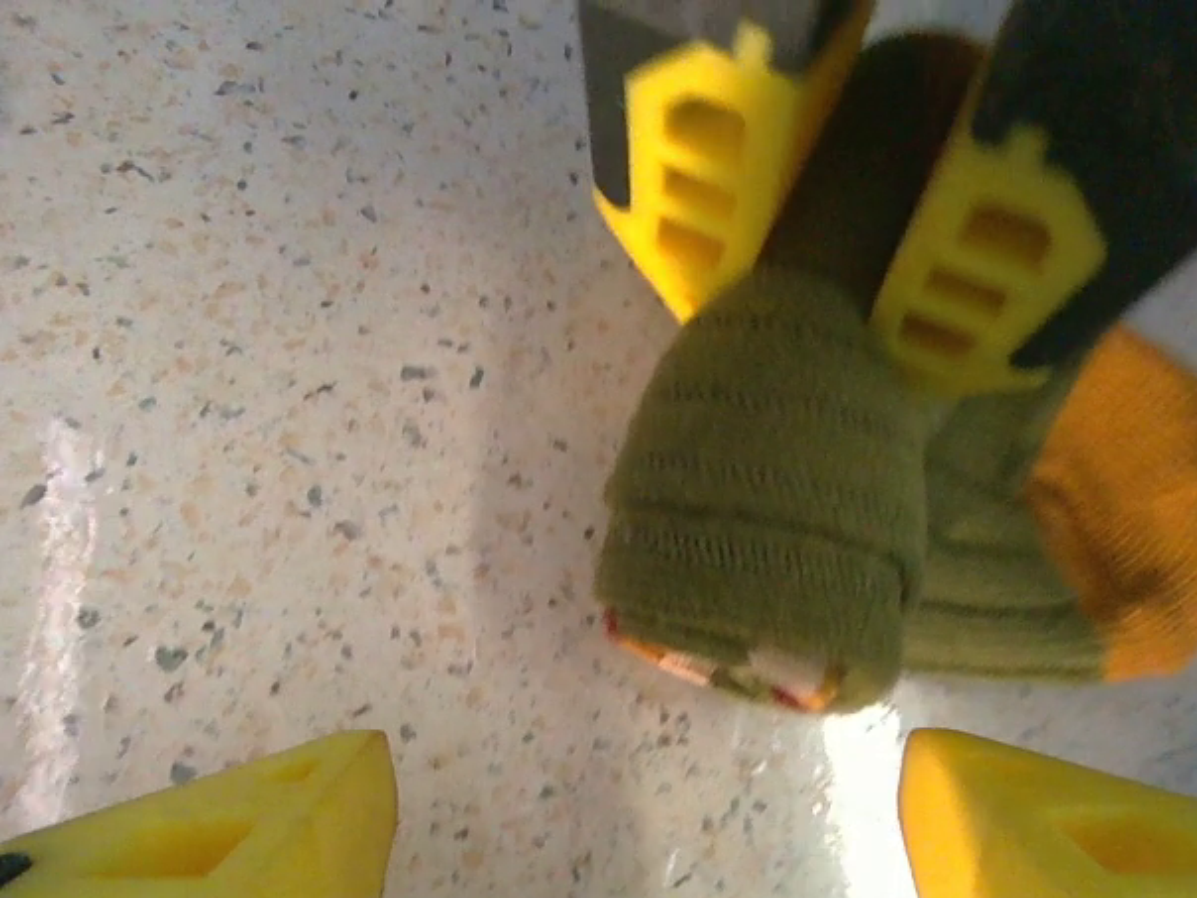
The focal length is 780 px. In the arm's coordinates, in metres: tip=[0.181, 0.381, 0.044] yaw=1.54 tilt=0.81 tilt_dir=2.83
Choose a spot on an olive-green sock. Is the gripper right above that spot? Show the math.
Olive-green sock: at (773, 494)
Going straight down, the gripper lands at: (587, 763)
Gap right in the picture ≈ 0.015 m
Gap up in the picture ≈ 0.033 m
Picture right, in the arm's axes = (cos(yaw), sin(yaw)) = (cos(1.54), sin(1.54)) = (0.031, 1.000)
Picture up, in the arm's axes = (-sin(yaw), cos(yaw)) = (-1.000, 0.031)
Move = gap right · picture right + gap up · picture up = 0.015 · (0.031, 1.000) + 0.033 · (-1.000, 0.031) = (-0.033, 0.016) m
Goal = tip + move = (0.181, 0.381) + (-0.033, 0.016) = (0.148, 0.397) m
Length of the move = √((-0.033)² + 0.016²) = 0.037 m
Lined up (within 0.02 m)? 0.037 ≥ 0.02, so no
